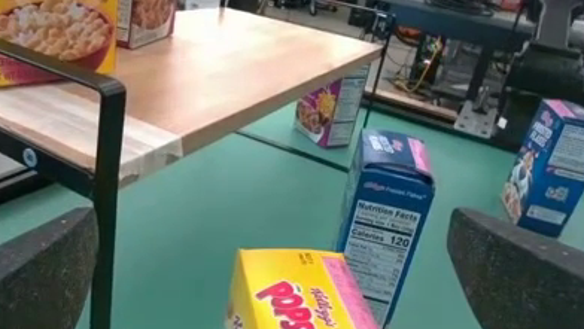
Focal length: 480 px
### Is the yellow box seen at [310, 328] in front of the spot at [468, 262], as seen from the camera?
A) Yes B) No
B)

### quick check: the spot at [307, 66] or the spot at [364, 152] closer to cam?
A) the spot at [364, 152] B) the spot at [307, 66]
A)

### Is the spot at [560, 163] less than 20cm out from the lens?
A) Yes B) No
B)

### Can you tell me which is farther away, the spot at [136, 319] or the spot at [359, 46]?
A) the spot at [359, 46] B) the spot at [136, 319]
A)

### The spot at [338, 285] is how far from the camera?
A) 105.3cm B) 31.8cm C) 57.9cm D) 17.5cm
D)

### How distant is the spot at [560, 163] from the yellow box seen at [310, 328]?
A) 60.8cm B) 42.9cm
B)

